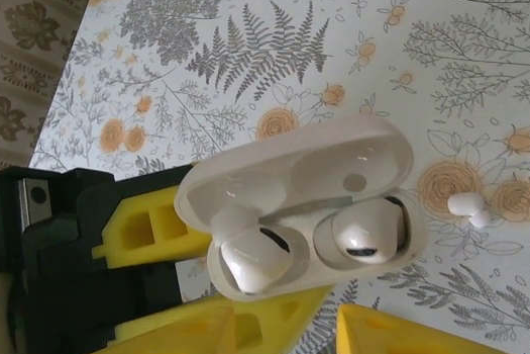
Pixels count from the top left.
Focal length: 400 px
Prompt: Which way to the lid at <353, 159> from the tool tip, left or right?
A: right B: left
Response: A

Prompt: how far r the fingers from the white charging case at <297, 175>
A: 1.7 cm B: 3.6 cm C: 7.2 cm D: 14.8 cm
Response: B

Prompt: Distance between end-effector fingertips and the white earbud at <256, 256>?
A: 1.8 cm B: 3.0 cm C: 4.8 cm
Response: A

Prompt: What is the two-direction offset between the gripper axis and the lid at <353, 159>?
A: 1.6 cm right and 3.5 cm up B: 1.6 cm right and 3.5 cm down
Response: A

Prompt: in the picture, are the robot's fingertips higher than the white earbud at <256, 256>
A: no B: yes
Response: A

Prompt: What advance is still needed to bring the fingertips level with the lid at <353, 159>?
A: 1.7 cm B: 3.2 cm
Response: A

